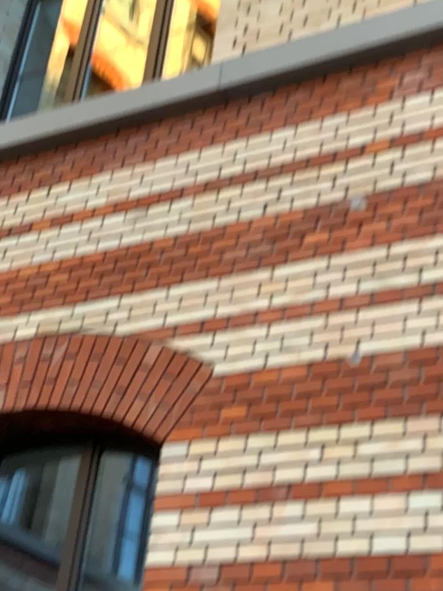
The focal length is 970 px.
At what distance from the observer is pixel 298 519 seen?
3.49m

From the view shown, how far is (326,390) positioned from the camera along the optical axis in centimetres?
370

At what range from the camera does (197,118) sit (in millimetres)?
4853

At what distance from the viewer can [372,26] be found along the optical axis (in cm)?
449

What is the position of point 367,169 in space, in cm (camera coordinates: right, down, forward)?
(64, -55, 419)

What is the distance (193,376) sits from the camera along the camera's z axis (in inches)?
159

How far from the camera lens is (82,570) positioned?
417 centimetres

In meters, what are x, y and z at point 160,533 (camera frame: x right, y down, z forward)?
(-0.23, 0.91, 3.73)

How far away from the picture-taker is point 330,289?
394cm

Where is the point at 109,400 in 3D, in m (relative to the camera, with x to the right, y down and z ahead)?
(-0.48, 0.45, 4.22)

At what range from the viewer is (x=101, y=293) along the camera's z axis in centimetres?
454

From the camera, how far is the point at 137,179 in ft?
15.9
